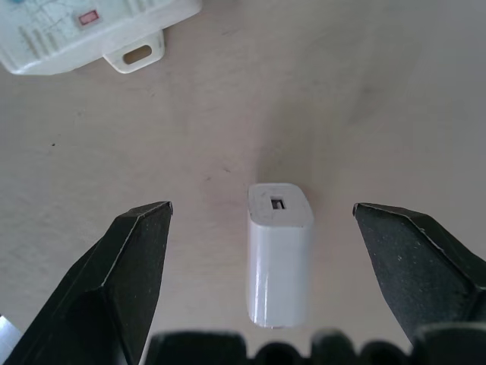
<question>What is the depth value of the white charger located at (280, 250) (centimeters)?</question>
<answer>10 cm</answer>
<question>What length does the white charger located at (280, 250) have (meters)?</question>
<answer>0.06 m</answer>
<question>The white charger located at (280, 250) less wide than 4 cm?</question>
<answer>yes</answer>
